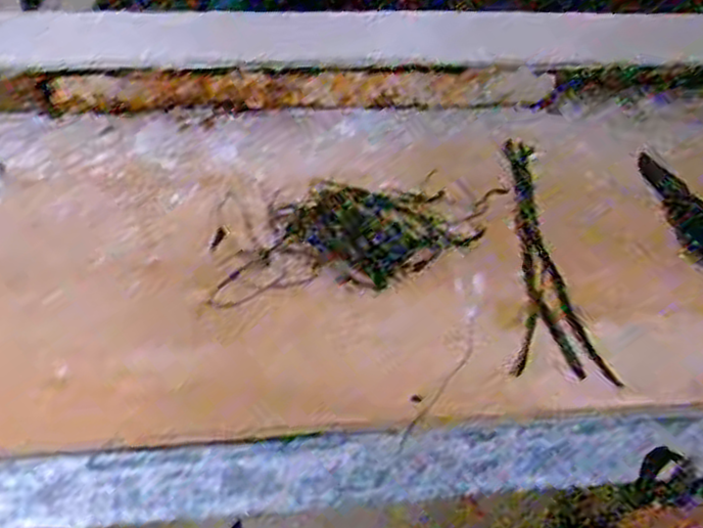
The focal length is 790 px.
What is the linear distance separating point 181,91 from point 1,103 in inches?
7.11

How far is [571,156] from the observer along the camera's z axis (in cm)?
81.9

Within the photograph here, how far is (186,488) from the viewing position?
54.2 centimetres

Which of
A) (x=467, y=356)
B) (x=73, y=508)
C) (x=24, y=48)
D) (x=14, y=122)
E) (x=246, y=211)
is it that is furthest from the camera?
(x=24, y=48)

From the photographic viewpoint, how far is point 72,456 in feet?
1.69

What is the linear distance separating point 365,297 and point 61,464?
257mm

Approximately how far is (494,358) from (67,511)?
31.8 cm

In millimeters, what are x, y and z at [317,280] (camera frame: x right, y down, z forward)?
(-28, 14, 639)

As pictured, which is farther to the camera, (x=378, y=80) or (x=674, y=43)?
(x=378, y=80)

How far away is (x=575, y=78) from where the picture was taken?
822 mm

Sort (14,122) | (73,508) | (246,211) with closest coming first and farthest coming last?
(73,508)
(246,211)
(14,122)

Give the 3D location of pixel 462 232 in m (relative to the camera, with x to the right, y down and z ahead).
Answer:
(0.098, -0.028, 0.701)

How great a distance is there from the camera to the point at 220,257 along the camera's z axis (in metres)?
0.65

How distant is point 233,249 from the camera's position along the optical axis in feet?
2.14

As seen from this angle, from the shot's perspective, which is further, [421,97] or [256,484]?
[421,97]

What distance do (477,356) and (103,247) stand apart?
1.016 feet

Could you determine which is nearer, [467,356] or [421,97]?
[467,356]

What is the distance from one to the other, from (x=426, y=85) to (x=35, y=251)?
1.451 feet

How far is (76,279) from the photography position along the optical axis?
2.004 feet

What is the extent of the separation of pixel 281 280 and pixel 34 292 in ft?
0.62

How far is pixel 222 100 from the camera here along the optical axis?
84.6 centimetres

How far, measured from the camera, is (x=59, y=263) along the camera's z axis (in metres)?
0.62

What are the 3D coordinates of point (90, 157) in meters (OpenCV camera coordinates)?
(-0.254, -0.104, 0.770)
